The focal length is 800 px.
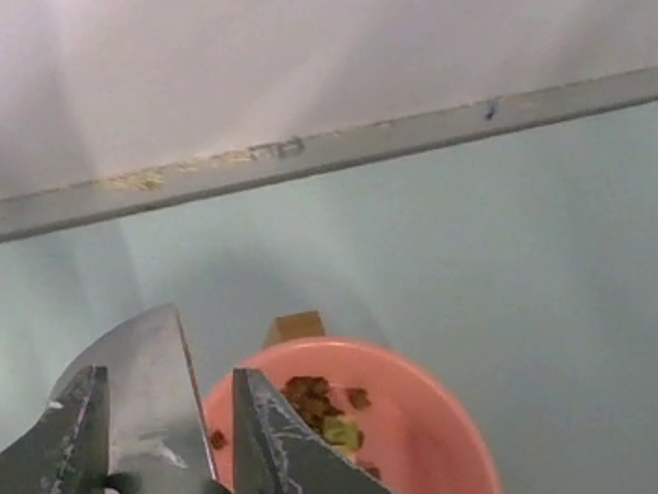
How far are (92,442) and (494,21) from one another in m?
0.38

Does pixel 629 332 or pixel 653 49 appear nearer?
pixel 629 332

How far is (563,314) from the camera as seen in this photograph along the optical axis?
17.52 inches

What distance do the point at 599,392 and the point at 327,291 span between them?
5.69 inches

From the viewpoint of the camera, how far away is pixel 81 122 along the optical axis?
36.9cm

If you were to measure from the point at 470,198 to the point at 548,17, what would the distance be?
0.10 metres

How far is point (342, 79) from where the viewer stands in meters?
0.43

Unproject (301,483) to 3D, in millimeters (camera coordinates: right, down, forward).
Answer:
(-3, 27, 90)

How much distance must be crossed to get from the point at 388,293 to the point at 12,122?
206mm

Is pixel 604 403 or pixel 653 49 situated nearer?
pixel 604 403

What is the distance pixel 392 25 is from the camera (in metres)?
0.40

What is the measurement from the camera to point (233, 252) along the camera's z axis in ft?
1.37

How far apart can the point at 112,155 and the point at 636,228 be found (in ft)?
0.96

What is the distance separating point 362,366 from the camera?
348 mm

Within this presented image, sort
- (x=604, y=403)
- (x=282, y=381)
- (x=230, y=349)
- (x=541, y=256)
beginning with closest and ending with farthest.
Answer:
(x=282, y=381) → (x=230, y=349) → (x=604, y=403) → (x=541, y=256)

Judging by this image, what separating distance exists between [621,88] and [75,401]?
0.49 m

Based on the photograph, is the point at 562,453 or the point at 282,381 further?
the point at 562,453

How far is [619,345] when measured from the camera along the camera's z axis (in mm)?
443

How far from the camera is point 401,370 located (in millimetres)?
346

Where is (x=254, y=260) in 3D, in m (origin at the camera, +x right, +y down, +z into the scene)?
(-0.040, 0.007, 0.417)

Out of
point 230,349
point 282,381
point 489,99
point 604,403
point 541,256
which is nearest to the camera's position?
point 282,381

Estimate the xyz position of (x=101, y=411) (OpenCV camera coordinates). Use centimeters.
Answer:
(-3.4, 2.5, 11.6)

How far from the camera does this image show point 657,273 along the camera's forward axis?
18.59 inches
